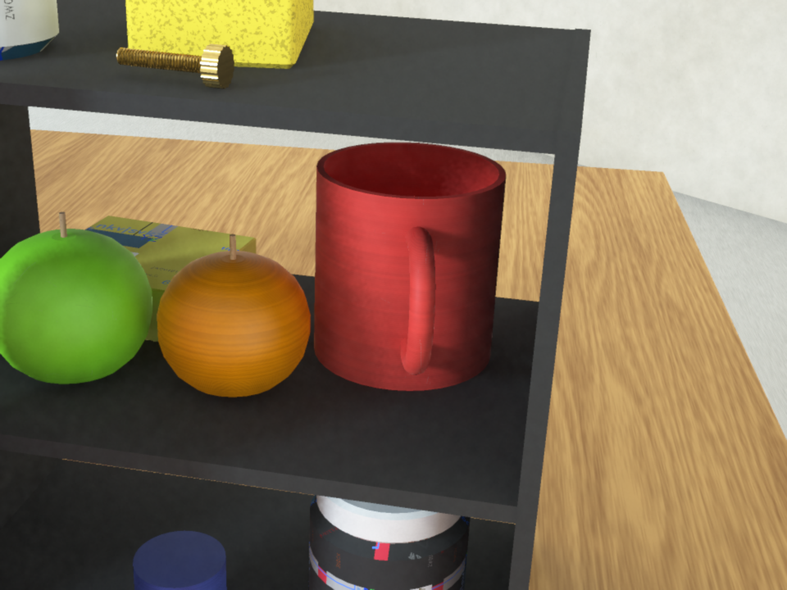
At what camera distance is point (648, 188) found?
3.982ft

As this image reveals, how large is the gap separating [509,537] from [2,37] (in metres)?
0.372

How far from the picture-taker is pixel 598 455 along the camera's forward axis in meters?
0.693

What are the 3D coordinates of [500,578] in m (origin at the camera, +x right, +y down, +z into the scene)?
(0.056, 0.148, 0.564)

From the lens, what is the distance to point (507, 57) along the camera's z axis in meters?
0.430

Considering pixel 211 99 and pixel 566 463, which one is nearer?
pixel 211 99

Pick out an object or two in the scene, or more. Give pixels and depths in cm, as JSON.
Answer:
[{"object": "mug", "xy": [379, 266], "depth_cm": 43.9}]

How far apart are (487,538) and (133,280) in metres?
0.263

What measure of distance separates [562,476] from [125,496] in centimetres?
26.3

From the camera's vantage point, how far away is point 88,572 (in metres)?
0.554

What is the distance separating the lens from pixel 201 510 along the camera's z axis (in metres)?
0.607

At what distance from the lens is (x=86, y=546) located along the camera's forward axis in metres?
0.573

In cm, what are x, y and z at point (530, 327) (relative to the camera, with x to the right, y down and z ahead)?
(6.7, 1.6, 52.4)

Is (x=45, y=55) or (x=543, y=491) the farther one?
(x=543, y=491)

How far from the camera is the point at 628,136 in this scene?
3563mm

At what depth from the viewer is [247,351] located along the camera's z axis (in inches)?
16.48

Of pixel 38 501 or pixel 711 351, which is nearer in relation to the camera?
pixel 38 501

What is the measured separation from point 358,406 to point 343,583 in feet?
0.250
